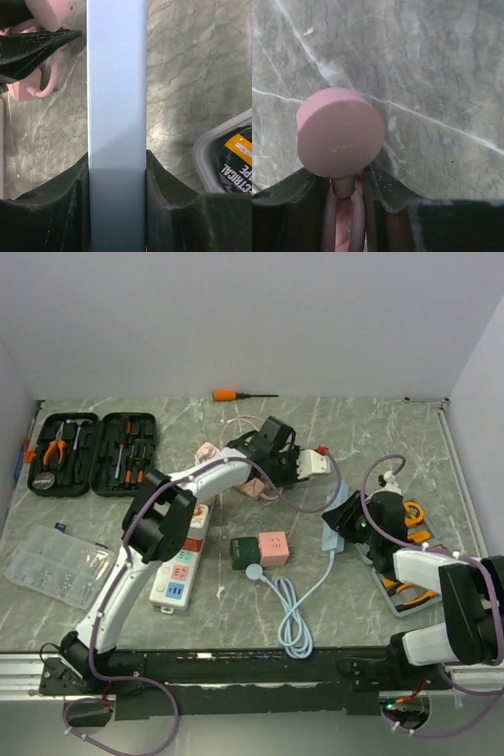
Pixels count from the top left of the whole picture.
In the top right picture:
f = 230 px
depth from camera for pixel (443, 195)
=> 5.7 inches.
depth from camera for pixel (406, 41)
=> 5.4 inches.
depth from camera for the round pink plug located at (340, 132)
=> 3.4 inches.
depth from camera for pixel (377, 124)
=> 3.6 inches.
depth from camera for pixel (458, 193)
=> 5.6 inches.
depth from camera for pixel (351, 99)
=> 3.3 inches.
